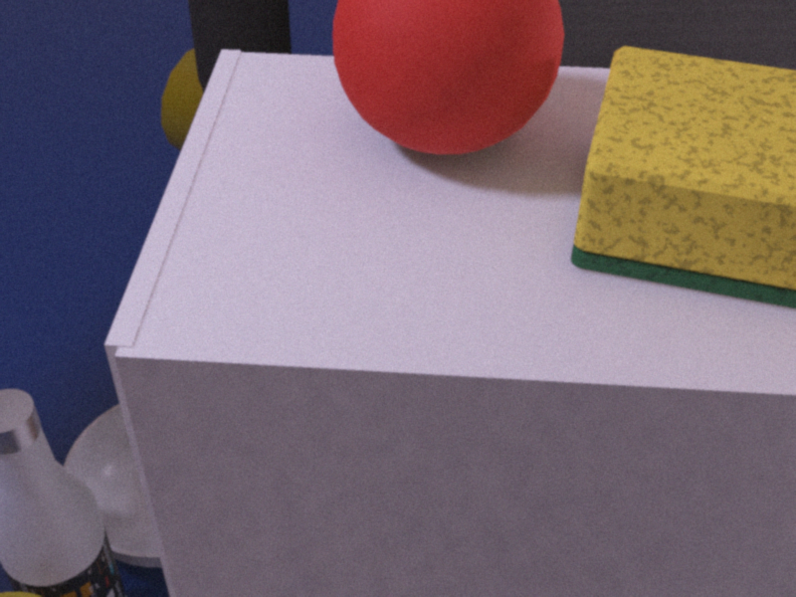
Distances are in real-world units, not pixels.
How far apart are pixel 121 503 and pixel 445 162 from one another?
507mm

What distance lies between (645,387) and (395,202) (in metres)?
0.102

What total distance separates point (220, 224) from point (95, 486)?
48.9cm

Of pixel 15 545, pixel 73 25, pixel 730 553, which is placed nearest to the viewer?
pixel 730 553

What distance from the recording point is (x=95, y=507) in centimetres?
58.2

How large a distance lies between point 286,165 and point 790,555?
0.200m

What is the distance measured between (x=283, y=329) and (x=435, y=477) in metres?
0.063

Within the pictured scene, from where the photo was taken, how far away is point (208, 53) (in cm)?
79.9

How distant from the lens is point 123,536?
2.373ft

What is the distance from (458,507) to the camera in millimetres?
303

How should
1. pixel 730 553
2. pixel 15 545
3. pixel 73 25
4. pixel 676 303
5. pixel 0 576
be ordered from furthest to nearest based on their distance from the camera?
pixel 73 25
pixel 0 576
pixel 15 545
pixel 730 553
pixel 676 303

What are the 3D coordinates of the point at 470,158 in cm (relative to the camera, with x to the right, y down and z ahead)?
(2.4, -4.7, 33.7)

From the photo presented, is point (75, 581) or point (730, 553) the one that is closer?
point (730, 553)

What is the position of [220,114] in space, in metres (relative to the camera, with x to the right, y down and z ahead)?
(-0.063, -0.065, 0.355)

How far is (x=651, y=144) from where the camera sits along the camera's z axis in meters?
0.279

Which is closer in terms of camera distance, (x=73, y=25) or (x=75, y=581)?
(x=75, y=581)

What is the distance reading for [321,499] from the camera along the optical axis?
30.4 centimetres

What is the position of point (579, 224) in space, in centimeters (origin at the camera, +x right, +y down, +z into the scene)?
(5.2, -2.1, 28.6)

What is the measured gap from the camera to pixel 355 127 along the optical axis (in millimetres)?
350

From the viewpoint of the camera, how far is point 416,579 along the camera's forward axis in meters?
0.330

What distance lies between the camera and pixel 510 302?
28.5cm

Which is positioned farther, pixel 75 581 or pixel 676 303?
pixel 75 581

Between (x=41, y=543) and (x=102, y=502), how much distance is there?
185 millimetres
